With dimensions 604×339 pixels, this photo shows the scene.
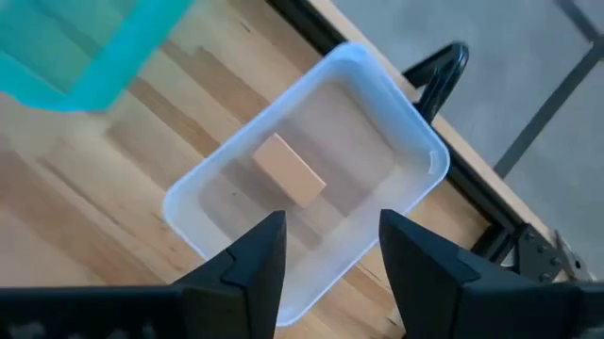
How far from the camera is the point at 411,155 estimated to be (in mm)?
287

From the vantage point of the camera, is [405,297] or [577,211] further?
[577,211]

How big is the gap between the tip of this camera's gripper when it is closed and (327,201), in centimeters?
18.1

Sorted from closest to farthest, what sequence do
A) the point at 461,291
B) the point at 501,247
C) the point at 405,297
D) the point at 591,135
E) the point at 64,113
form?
the point at 461,291 → the point at 405,297 → the point at 64,113 → the point at 501,247 → the point at 591,135

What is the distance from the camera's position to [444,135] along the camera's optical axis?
11.66 inches

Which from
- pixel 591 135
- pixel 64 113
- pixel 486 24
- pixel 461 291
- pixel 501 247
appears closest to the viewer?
pixel 461 291

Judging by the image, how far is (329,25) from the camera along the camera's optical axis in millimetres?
266

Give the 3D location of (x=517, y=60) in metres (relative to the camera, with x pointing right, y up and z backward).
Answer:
(0.894, 0.469, -1.292)

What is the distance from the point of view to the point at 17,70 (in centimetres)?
23.8

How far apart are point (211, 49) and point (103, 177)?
0.144 metres

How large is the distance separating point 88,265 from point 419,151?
299 mm

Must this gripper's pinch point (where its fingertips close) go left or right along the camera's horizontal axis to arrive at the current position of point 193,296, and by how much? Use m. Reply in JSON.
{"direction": "left", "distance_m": 0.025}

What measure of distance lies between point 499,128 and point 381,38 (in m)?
0.623

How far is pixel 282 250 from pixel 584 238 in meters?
1.780

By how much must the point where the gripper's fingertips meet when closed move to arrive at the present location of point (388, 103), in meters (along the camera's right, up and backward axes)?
(0.056, 0.074, -0.143)

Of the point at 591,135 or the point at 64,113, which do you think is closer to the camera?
the point at 64,113

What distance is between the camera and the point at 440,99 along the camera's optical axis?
26.3 cm

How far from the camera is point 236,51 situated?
27.3 cm

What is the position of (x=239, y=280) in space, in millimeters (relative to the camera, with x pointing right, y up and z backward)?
(-14, -22, -61)

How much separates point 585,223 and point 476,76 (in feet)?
2.735

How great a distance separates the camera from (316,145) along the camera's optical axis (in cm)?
28.5

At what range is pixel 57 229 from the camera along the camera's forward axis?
0.818ft

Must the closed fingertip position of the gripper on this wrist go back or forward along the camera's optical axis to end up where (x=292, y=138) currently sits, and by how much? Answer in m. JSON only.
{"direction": "forward", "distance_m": 0.172}

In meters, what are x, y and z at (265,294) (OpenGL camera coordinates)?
(-0.010, -0.030, -0.074)

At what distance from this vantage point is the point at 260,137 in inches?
10.91

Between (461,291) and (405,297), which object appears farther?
(405,297)

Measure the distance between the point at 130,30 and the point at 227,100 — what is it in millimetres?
91
